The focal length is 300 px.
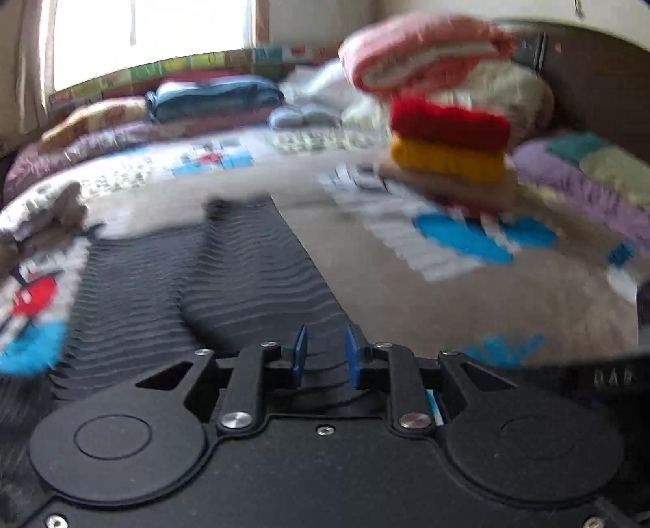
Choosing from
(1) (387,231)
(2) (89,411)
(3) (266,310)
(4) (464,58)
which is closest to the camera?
(2) (89,411)

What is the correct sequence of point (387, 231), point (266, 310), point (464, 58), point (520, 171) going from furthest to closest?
1. point (464, 58)
2. point (520, 171)
3. point (387, 231)
4. point (266, 310)

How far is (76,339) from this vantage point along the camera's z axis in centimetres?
17.3

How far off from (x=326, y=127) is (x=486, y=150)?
68.8 cm

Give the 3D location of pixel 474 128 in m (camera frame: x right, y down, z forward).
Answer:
(0.210, -0.190, 0.365)

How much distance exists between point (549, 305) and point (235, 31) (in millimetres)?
1886

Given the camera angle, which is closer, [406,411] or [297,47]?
[406,411]

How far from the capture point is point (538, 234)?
0.339 metres

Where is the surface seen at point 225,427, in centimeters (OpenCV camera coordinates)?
(-2.2, 3.7, 5.7)

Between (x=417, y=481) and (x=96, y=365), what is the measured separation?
216 mm

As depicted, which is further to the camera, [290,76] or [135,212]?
[290,76]

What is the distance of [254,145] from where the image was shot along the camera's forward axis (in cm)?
75.0

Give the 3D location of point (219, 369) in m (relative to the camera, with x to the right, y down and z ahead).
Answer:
(-0.035, 0.035, 0.089)

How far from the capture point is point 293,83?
4.378ft

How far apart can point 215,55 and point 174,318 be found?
1.604 m

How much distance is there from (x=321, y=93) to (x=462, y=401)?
4.256ft

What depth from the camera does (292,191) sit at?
445 millimetres

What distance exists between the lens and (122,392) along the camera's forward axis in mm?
59

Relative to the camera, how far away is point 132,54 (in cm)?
110.4

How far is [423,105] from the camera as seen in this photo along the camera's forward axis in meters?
0.399

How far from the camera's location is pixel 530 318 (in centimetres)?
21.4

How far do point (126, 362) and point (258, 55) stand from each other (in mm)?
1689

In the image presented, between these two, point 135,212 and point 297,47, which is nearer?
point 135,212
